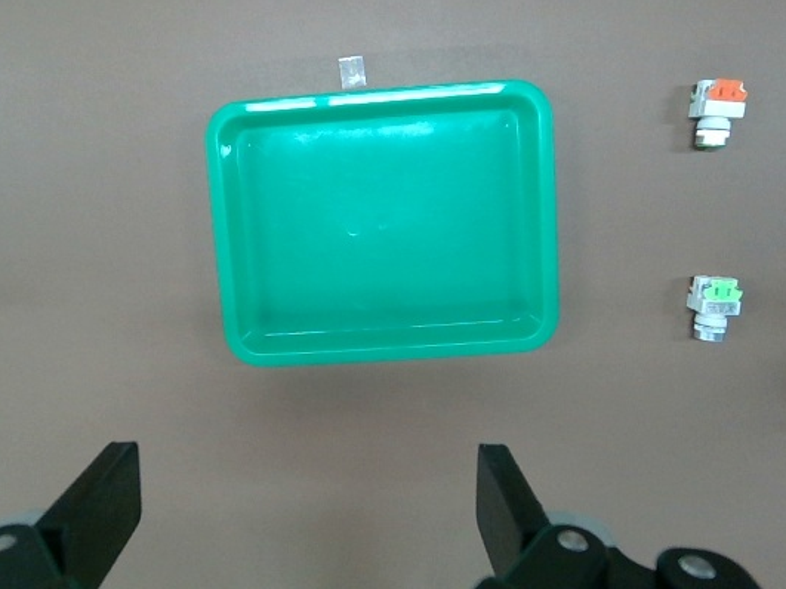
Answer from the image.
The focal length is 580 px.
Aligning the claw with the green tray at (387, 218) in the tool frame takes 5.1 cm to the right and 4.7 cm up.
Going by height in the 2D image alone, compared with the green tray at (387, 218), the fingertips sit lower.
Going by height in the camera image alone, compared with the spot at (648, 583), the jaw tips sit higher.
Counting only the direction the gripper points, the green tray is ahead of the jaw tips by 42.6 cm.
